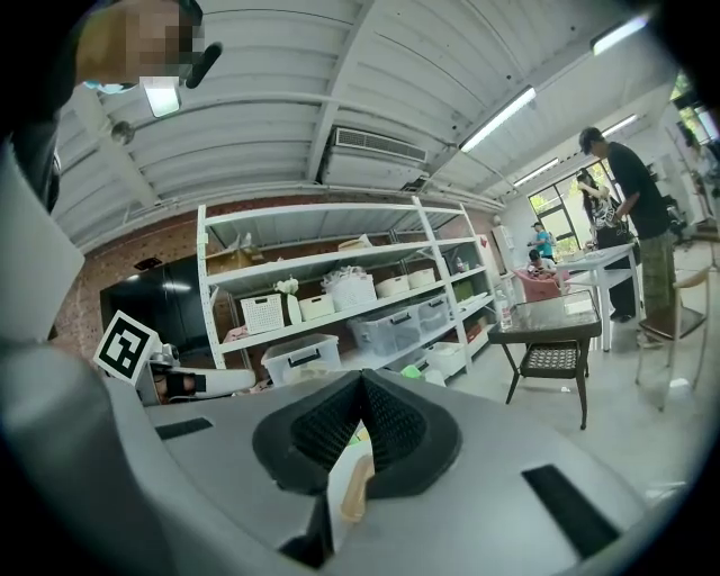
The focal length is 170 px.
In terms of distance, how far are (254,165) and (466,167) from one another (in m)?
3.473

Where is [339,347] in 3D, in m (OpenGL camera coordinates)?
(-0.231, -0.597, -1.646)

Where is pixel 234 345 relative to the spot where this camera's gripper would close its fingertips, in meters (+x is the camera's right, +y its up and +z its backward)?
(-0.742, -0.288, -0.724)

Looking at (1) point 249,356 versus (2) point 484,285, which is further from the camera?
(2) point 484,285

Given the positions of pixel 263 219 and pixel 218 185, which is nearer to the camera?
pixel 263 219

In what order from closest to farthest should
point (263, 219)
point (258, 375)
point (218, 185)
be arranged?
1. point (263, 219)
2. point (258, 375)
3. point (218, 185)

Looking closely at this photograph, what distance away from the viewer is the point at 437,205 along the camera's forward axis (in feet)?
9.562

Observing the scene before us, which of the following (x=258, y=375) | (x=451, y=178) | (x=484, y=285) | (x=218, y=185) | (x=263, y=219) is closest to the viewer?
(x=263, y=219)

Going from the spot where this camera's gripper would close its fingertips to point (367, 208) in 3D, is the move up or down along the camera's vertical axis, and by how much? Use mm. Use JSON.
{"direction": "up", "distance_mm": 756}

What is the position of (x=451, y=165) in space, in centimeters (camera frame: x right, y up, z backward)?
(159.9, 218.0, -243.7)

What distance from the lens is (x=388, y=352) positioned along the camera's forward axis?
1.179m

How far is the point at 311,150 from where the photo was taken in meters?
1.558

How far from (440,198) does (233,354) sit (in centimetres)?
379.7

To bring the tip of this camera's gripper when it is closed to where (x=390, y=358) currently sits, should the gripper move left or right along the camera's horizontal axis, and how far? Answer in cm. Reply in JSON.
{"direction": "right", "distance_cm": 21.8}

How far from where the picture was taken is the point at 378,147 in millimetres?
1562

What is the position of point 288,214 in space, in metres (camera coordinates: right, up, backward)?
(-0.545, 0.546, -1.142)

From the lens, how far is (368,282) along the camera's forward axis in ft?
4.297

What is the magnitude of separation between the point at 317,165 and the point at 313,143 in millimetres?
263

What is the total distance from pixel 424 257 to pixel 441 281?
34.24 inches

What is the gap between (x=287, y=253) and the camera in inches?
65.32

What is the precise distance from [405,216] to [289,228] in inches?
50.29

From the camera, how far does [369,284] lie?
1320 mm

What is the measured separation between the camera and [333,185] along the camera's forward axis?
1931mm

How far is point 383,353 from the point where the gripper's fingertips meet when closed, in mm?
1177

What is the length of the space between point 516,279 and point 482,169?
234.5 cm

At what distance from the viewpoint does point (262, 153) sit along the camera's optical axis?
55.69 inches
